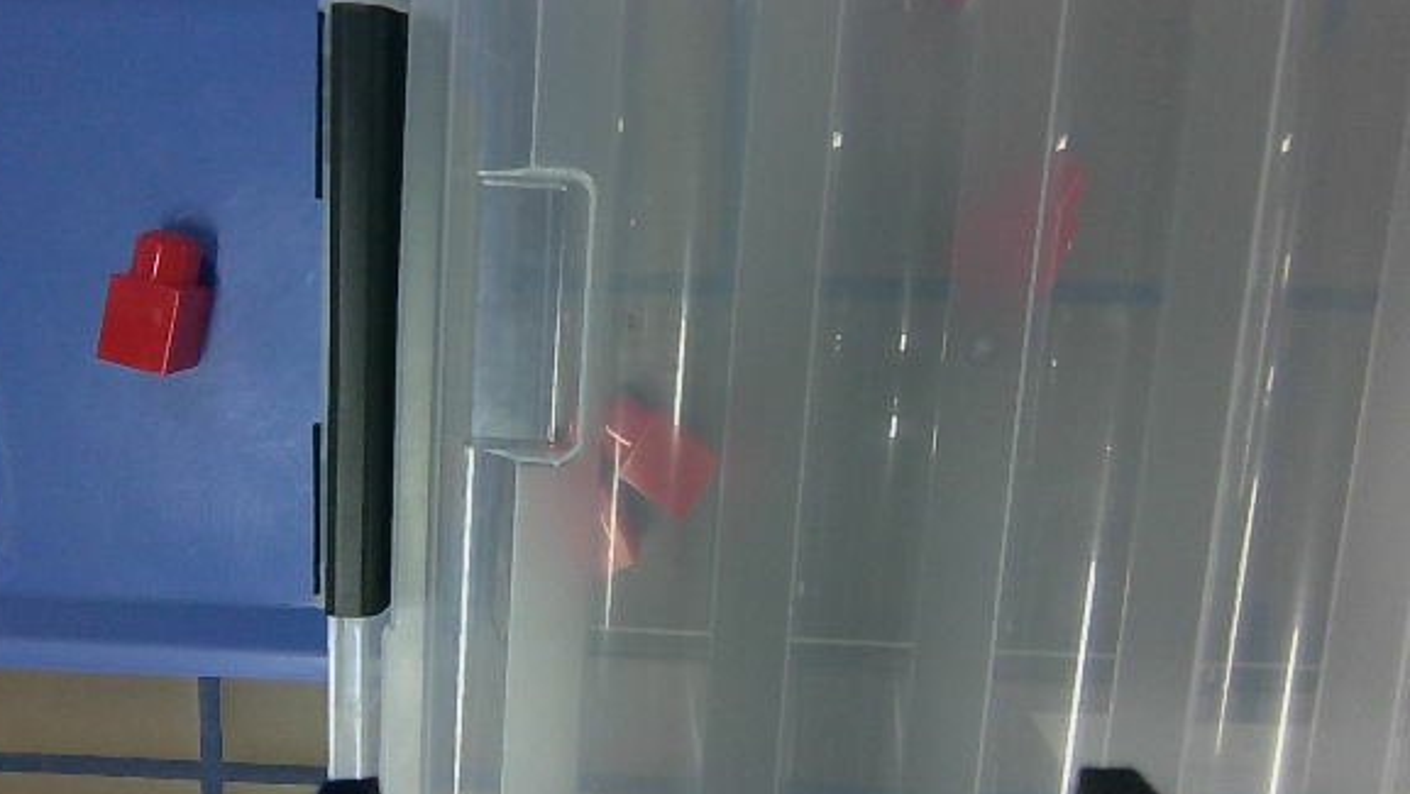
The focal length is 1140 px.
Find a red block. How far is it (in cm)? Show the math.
Location: (157, 301)
Edges: (144, 371), (173, 232)
Size in the image = sqrt((173 - 144)^2 + (371 - 232)^2) = 142 px
Real size ≈ 6.2 cm
Depth = focal length * real size / size in the image = 1140 * 6.2 / 142 = 49.8 cm
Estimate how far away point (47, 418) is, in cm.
52.1
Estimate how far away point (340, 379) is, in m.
0.282
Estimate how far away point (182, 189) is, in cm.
50.0
